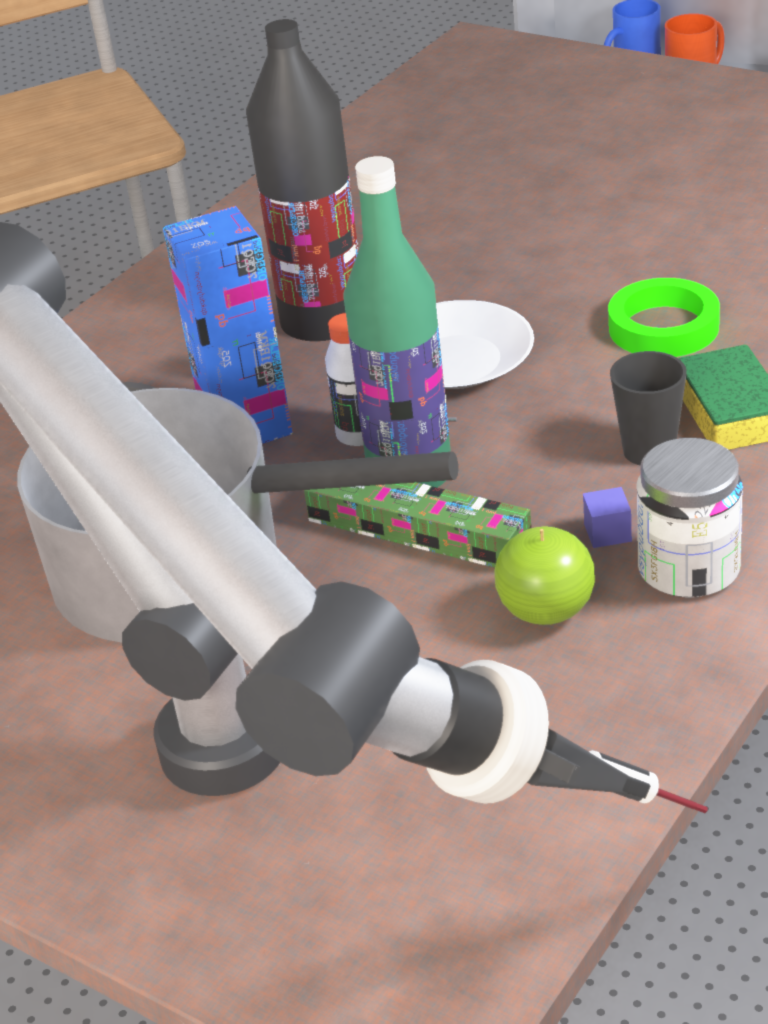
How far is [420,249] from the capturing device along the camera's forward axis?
6.264 ft

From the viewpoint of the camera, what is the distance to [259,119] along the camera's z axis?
165.5cm

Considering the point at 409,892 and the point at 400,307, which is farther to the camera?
the point at 400,307

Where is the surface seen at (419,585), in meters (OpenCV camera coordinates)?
(0.029, 0.060, 1.479)

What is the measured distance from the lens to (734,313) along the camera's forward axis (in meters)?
1.751

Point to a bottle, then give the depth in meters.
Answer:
(302, 185), 1.681 meters

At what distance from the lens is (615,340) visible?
68.07 inches

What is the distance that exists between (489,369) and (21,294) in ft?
2.168

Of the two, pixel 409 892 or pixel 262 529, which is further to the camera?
pixel 262 529

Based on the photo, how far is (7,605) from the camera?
151.3 centimetres

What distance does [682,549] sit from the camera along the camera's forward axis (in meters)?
1.397

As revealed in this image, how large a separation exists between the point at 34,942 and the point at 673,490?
1.879 feet

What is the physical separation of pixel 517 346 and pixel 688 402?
7.24 inches

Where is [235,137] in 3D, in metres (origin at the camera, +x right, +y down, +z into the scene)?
(-0.345, -0.869, 4.181)

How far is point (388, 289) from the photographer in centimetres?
145.6

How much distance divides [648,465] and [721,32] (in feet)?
4.290

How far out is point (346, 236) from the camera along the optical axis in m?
1.736

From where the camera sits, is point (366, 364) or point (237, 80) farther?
point (237, 80)
